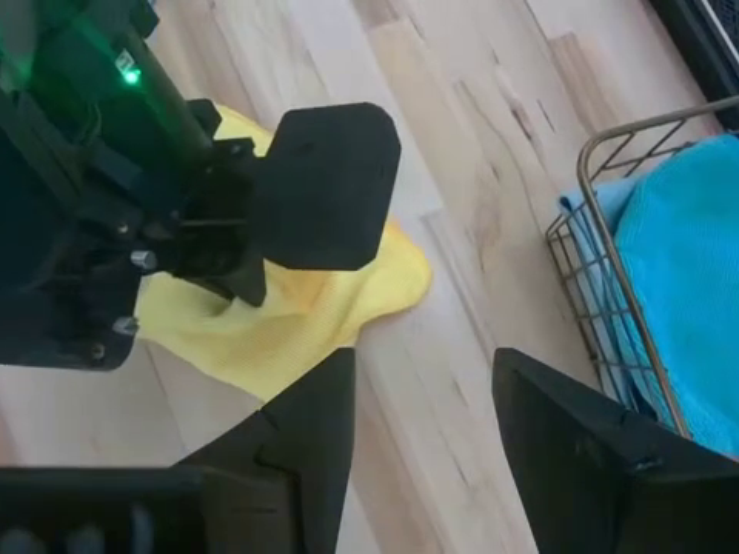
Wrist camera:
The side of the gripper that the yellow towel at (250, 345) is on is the left.
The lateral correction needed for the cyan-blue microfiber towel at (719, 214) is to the right.
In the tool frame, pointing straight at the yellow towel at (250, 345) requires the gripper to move down.
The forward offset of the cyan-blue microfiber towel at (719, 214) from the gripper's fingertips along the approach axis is 7.2 in.
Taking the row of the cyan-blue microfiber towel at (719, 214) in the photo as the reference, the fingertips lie below it.
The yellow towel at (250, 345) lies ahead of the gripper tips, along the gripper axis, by 7.3 in.
